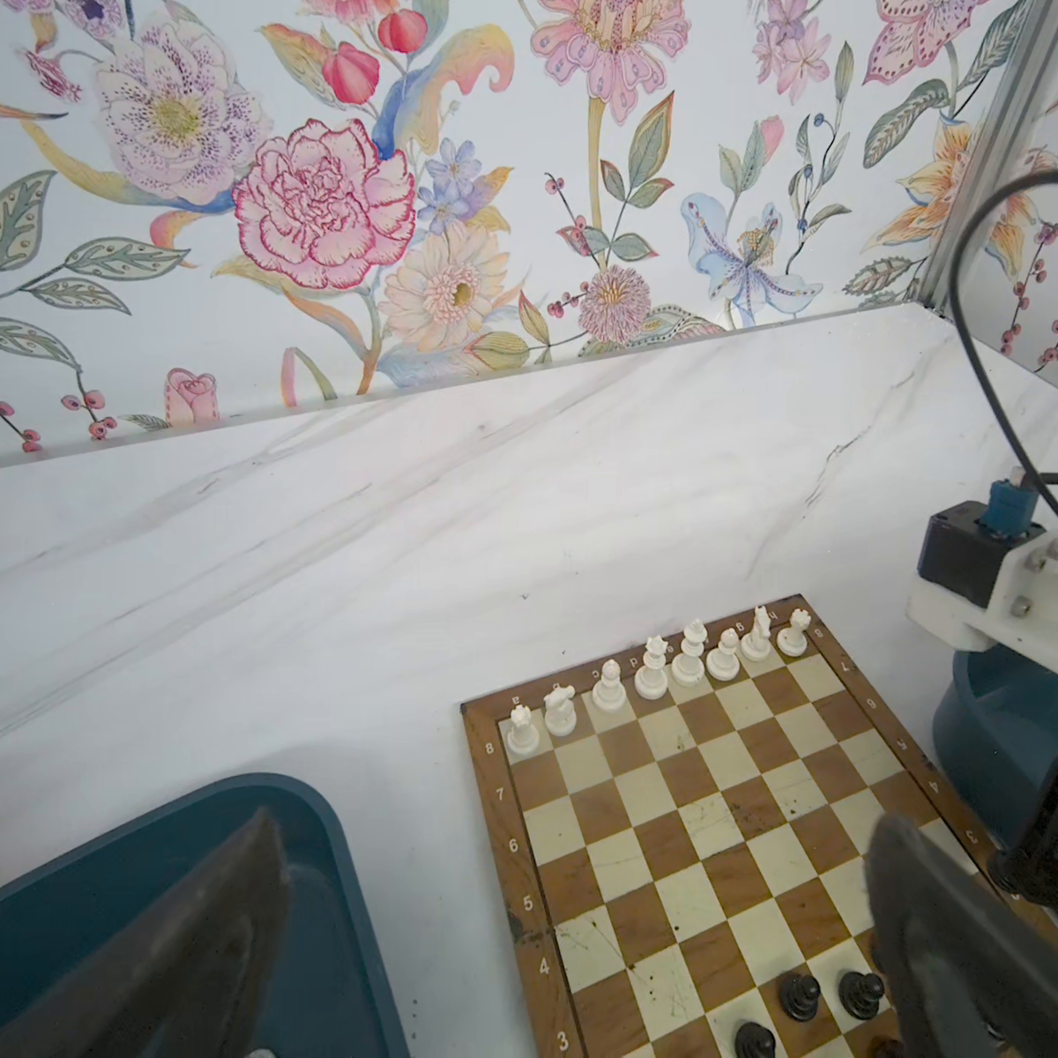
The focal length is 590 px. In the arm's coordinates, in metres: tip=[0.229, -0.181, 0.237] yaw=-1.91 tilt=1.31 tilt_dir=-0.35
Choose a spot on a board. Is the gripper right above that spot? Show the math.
Board: at (683, 824)
Where the gripper would land: below the image
Gap right in the image ≈ 0.063 m
Gap up in the image ≈ 0.091 m
Image right, in the arm's axes = (cos(yaw), sin(yaw)) = (cos(-1.91), sin(-1.91)) = (-0.333, -0.943)
Image up, in the arm's axes = (-sin(yaw), cos(yaw)) = (0.943, -0.333)
Move = gap right · image right + gap up · image up = 0.063 · (-0.333, -0.943) + 0.091 · (0.943, -0.333) = (0.065, -0.090) m
Goal = tip + move = (0.229, -0.181) + (0.065, -0.090) = (0.294, -0.271) m
Length of the move = √(0.065² + (-0.090)²) = 0.111 m
Lined up (within 0.02 m)? 0.111 ≥ 0.02, so no
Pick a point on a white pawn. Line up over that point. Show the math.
White pawn: at (653, 677)
Where the gripper would land: below the image
Gap right in the image ≈ 0.054 m
Gap up in the image ≈ 0.168 m
Image right, in the arm's axes = (cos(yaw), sin(yaw)) = (cos(-1.91), sin(-1.91)) = (-0.333, -0.943)
Image up, in the arm's axes = (-sin(yaw), cos(yaw)) = (0.943, -0.333)
Move = gap right · image right + gap up · image up = 0.054 · (-0.333, -0.943) + 0.168 · (0.943, -0.333) = (0.140, -0.107) m
Goal = tip + move = (0.229, -0.181) + (0.140, -0.107) = (0.369, -0.288) m
Length of the move = √(0.140² + (-0.107)²) = 0.176 m
Already lined up (within 0.02 m)? 0.176 ≥ 0.02, so no
